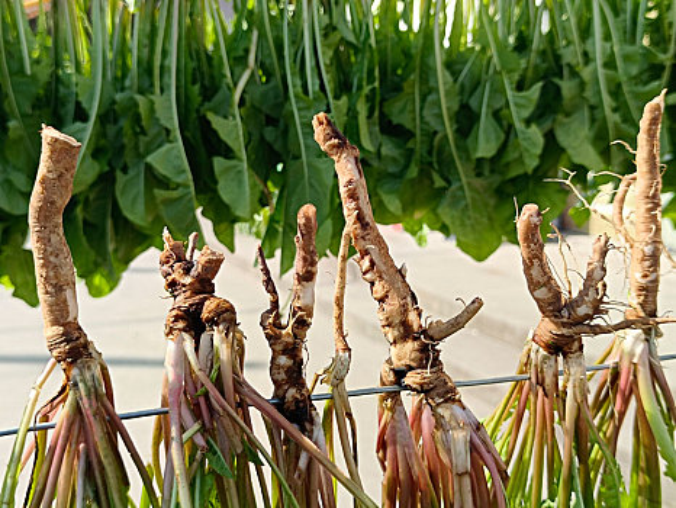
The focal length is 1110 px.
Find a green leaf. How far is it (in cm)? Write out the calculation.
Pixel: (472, 218)
Opposite edges: (460, 185), (485, 257)
Size in the image = √((485 - 460)² + (257 - 185)²) = 76 px
Real size ≈ 4.8 cm
Depth = focal length × real size / size in the image = 1110 × 4.8 / 76 = 70.1 cm
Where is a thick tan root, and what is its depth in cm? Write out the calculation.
Pixel: (55, 248)
Opposite edges: (50, 127), (61, 362)
Size in the image = √((61 - 50)² + (362 - 127)²) = 235 px
Real size ≈ 8.9 cm
Depth = focal length × real size / size in the image = 1110 × 8.9 / 235 = 42.0 cm
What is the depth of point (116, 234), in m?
0.68
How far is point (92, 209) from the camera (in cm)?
66.9
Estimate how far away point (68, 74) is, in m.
0.66
